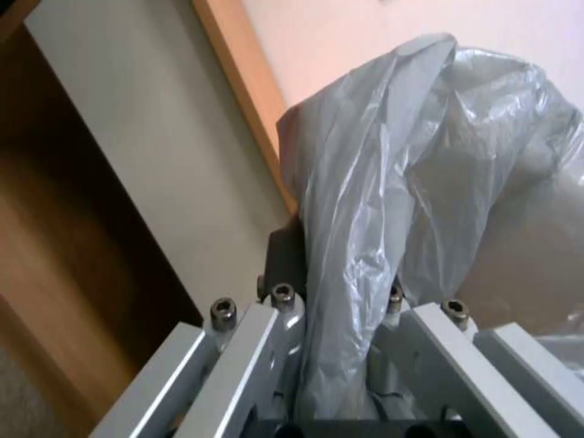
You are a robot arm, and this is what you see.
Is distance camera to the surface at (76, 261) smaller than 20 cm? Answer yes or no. No.
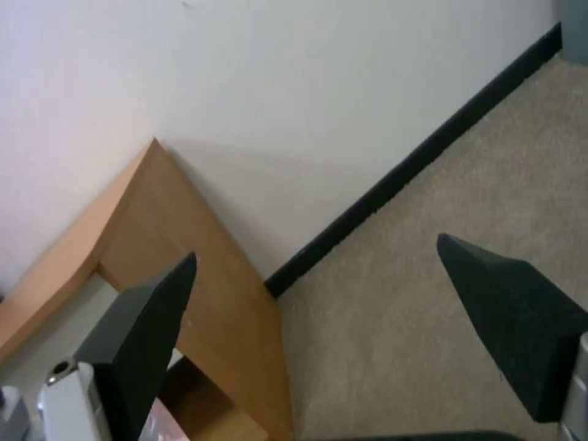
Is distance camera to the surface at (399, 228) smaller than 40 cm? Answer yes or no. No.
